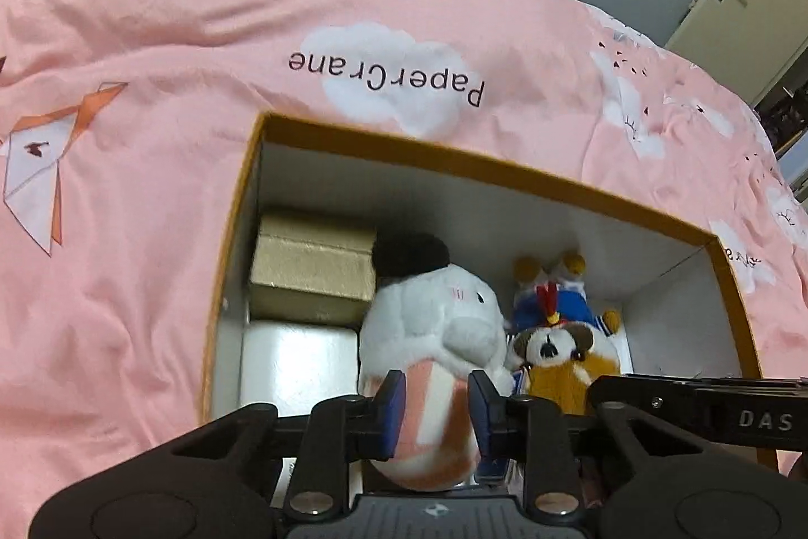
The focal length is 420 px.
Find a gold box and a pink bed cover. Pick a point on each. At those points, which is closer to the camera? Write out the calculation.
Gold box: at (311, 268), depth ≈ 18.0 cm
Pink bed cover: at (137, 56), depth ≈ 21.2 cm
Compare the depths: 18.0 < 21.2
Closer to the camera: gold box
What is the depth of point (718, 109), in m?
0.831
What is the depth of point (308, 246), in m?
0.184
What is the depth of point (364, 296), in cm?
18.6
